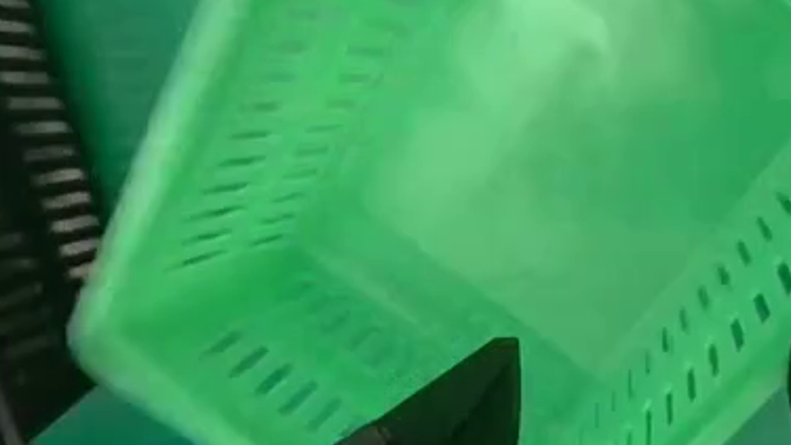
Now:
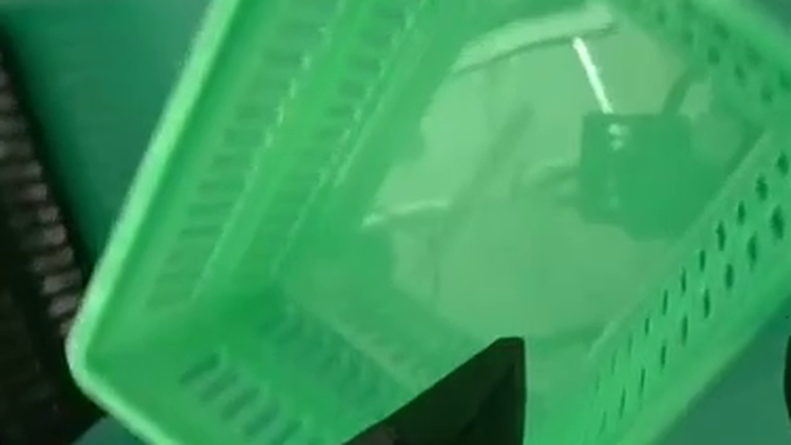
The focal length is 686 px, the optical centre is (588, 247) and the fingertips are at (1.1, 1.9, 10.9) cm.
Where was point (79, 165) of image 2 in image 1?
[96, 99]
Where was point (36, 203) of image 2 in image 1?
[51, 137]
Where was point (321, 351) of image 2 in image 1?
[352, 321]
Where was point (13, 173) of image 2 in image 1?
[27, 103]
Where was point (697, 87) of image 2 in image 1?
[767, 17]
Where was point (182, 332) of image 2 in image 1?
[201, 298]
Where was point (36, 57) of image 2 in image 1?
out of view
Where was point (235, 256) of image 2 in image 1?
[256, 217]
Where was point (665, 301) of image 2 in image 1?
[722, 272]
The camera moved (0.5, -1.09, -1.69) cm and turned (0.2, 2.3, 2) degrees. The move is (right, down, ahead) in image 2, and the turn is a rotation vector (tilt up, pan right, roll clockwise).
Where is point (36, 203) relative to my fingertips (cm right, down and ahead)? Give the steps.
Match in image 1: (51, 137)
Lens distortion: small
Without the rotation = (51, 137) rotated by (-0.2, -2.3, -2) degrees = (2, 156)
Disparity in y = 156 − 203 = -47 px
Pixels from centre = 156 − 247 = -91 px
Depth = (focal length × move down − pixels from centre × move ahead) / disparity = (686 × (-1.09) − (-91) × (-1.69)) / (-47) = (-747.74 − 153.79) / (-47) = -901.53 / (-47) = 19.2 cm
Right of the camera ≈ -15.7 cm
Down from the camera ≈ -1.2 cm
Offset = (right, down, depth) − fingertips = (-15.7, -1.2, 19.2) − (1.1, 1.9, 10.9) = (-16.8, -3.1, 8.3) cm
If I closed now, would that point be between the fingertips? no
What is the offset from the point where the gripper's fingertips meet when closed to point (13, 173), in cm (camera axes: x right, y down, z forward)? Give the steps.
Match in image 1: (27, 103)
Lens distortion: small
Without the rotation = (27, 103) rotated by (-0.2, -2.3, -2) degrees = (-25, 121)
Disparity in y = 121 − 173 = -52 px
Pixels from centre = 121 − 247 = -126 px
Depth = (focal length × move down − pixels from centre × move ahead) / disparity = (686 × (-1.09) − (-126) × (-1.69)) / (-52) = (-747.74 − 212.94) / (-52) = -960.68 / (-52) = 18.5 cm
Right of the camera ≈ -15.7 cm
Down from the camera ≈ -2.0 cm
Offset = (right, down, depth) − fingertips = (-15.7, -2.0, 18.5) − (1.1, 1.9, 10.9) = (-16.8, -3.9, 7.6) cm
If I closed now, would that point be between the fingertips? no
